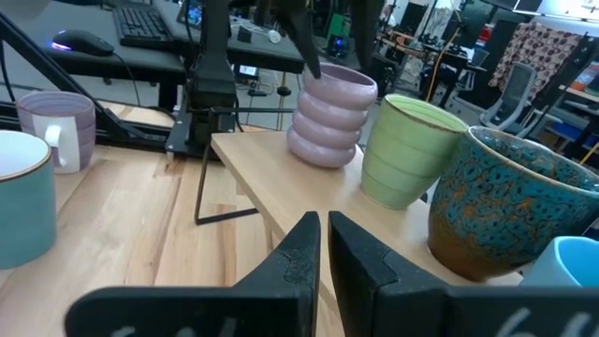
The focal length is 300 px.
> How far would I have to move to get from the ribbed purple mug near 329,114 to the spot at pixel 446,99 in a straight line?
The distance from the ribbed purple mug near 329,114 to the spot at pixel 446,99 is 430.8 cm.
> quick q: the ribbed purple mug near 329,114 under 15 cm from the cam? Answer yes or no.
No
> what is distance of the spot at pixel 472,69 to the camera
Relative to the camera, the spot at pixel 472,69 sits at a depth of 382.8 cm.
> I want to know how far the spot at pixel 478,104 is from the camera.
Measured from the camera, the spot at pixel 478,104 is 423.9 cm away.
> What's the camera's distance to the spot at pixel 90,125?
From the lens, the spot at pixel 90,125 is about 44.4 cm away.
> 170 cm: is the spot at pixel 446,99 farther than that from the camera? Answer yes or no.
Yes
